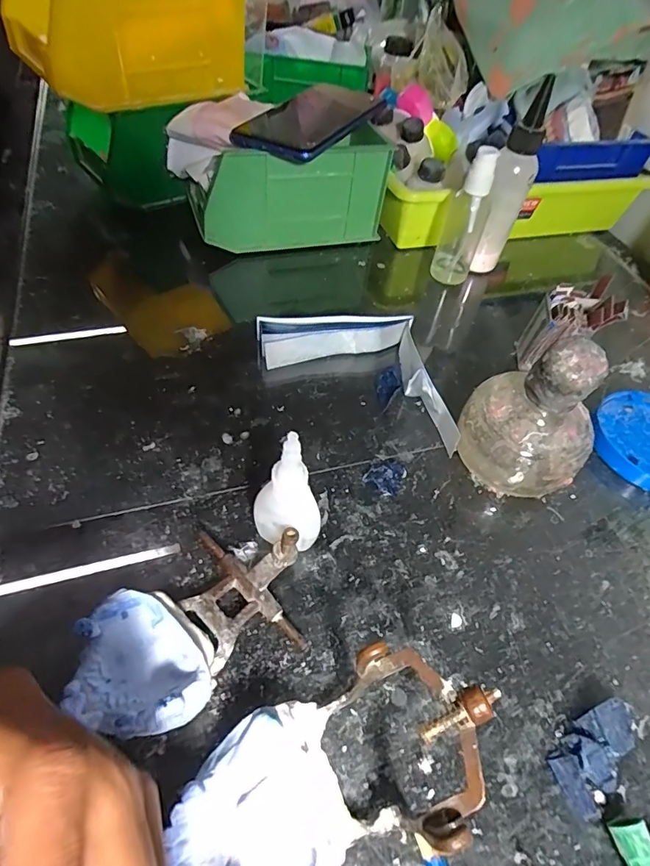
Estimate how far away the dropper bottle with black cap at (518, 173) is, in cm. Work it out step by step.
Opposite edges: (547, 75), (482, 273)
True span ≈ 17.2 cm
Span in pixels = √((547 - 482)² + (273 - 75)²) = 208 px
Focal length ≈ 470 px
Depth = focal length · true span / span in pixels = 470 · 17.2 / 208 = 38.9 cm
